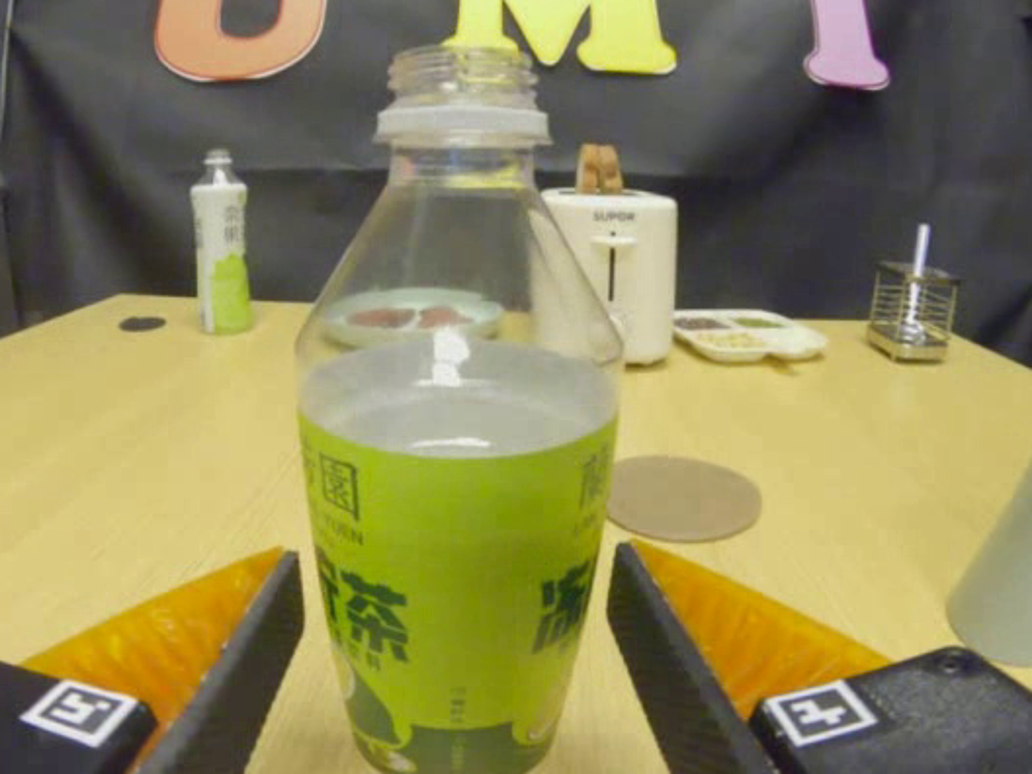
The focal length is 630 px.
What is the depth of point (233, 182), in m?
0.598
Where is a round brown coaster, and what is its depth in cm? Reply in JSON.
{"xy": [679, 497], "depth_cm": 29.1}
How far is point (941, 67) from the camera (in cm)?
76.3
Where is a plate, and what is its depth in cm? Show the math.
Pixel: (376, 317)
Opposite edges: (322, 322), (502, 308)
Size in pixels = sqrt((502 - 322)^2 + (322 - 308)^2) = 181 px
True size ≈ 3.1 cm
Depth = focal length * true size / size in pixels = 630 * 3.1 / 181 = 10.8 cm
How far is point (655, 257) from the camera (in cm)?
50.7
